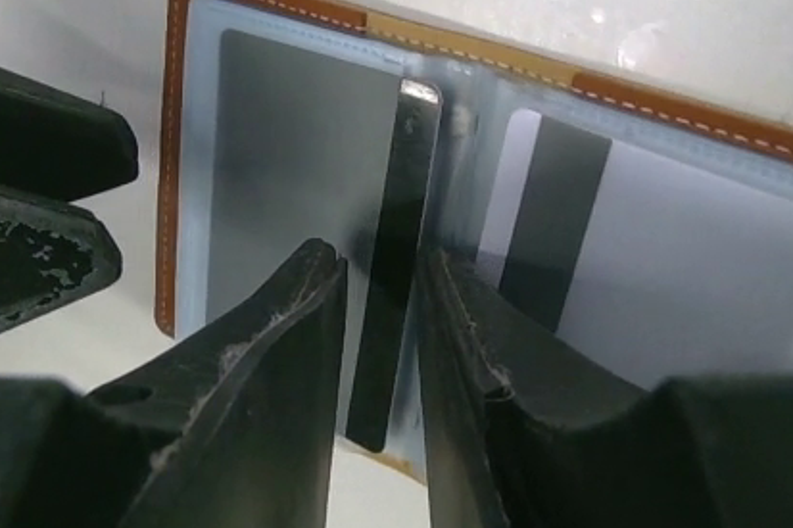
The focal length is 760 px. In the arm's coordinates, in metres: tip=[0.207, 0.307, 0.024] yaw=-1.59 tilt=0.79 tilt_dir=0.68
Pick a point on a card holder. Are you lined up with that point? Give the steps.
Card holder: at (680, 235)
Where the gripper would land if lowered straight down: (403, 250)
Offset right in the picture ≈ 0.053 m
Offset up in the picture ≈ 0.014 m
Picture right, in the arm's axes = (cos(yaw), sin(yaw)) = (cos(-1.59), sin(-1.59)) = (-0.019, -1.000)
Picture up, in the arm's axes = (-sin(yaw), cos(yaw)) = (1.000, -0.019)
Move = offset right × picture right + offset up × picture up = 0.053 × (-0.019, -1.000) + 0.014 × (1.000, -0.019) = (0.013, -0.053) m
Goal = tip + move = (0.207, 0.307) + (0.013, -0.053) = (0.220, 0.254) m
Length of the move = √(0.013² + (-0.053)²) = 0.055 m
Lined up (within 0.02 m)? 0.055 ≥ 0.02, so no
